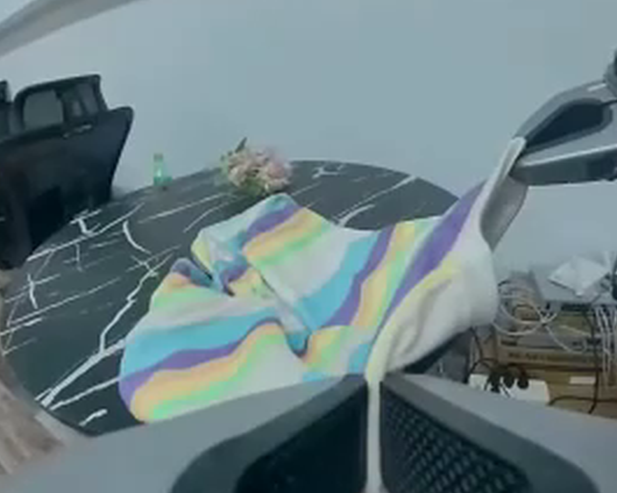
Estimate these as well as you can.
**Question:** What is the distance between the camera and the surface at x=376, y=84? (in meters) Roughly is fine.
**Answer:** Approximately 1.02 meters.

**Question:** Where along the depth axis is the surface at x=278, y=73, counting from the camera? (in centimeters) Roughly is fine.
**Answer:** Approximately 114 centimeters.

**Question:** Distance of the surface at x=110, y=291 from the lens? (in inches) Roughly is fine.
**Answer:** Approximately 18 inches.

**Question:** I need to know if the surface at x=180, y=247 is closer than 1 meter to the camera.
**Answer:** Yep.

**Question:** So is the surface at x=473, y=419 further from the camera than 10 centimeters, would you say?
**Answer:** Nope.

